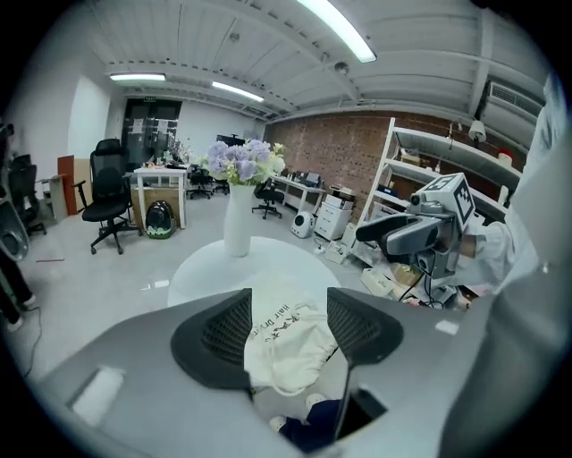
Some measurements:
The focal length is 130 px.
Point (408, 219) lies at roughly eighteen centimetres from the camera.
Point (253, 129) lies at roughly four hundred twenty-six centimetres from the camera.
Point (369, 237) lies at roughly twenty-one centimetres from the camera.
